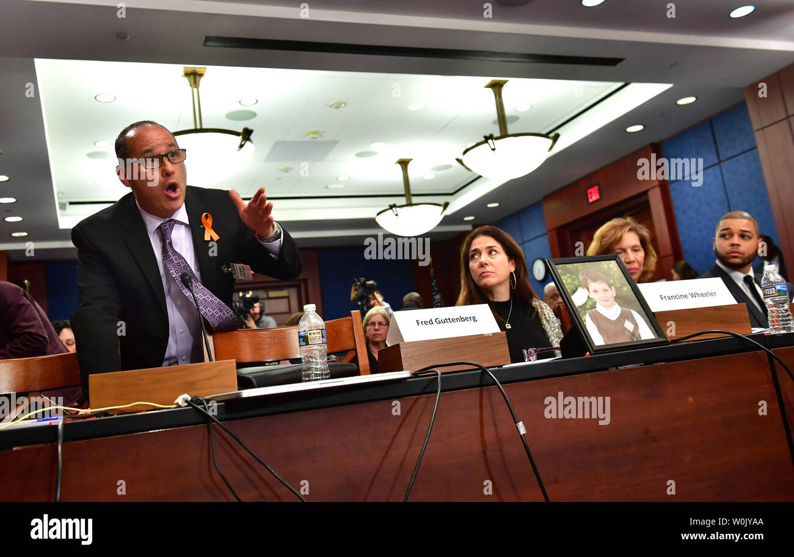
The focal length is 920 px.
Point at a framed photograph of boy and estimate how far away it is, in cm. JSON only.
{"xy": [604, 304], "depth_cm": 248.1}
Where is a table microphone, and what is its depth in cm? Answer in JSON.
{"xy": [201, 320], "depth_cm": 263.0}
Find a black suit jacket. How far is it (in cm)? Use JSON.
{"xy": [137, 281], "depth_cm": 279.1}
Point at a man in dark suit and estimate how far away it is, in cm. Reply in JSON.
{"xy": [161, 254], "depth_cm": 288.1}
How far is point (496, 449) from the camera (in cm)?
211.7
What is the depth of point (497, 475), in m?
2.101
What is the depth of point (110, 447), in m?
1.877
